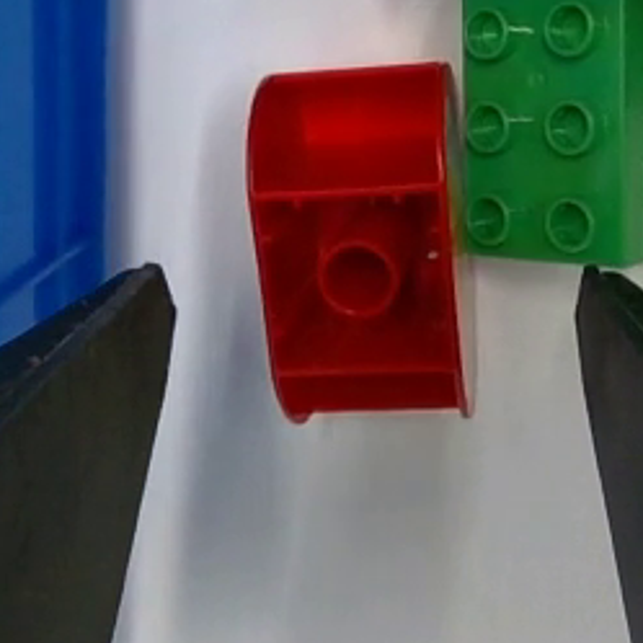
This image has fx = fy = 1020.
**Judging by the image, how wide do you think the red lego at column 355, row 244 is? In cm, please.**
Approximately 3.2 centimetres.

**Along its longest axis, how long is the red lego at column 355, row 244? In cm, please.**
5.7 centimetres.

